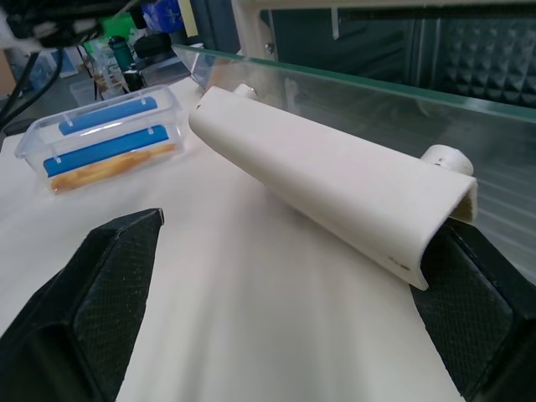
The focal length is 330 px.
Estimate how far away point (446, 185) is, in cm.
7.9
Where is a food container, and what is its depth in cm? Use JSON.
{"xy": [75, 148], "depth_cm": 36.9}
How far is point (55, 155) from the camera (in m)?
0.37
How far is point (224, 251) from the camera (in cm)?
26.1
